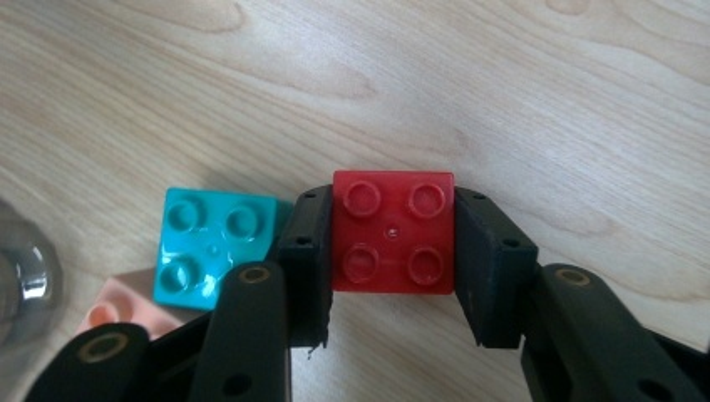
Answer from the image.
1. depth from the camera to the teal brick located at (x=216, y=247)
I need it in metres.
0.098 metres
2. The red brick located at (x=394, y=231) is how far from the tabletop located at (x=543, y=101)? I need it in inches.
2.6 inches
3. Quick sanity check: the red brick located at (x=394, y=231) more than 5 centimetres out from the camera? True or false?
true
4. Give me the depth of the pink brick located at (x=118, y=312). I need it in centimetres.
9.6 centimetres
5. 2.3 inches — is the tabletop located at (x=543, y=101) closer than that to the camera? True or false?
false
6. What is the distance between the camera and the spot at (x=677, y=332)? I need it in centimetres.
10.5 centimetres
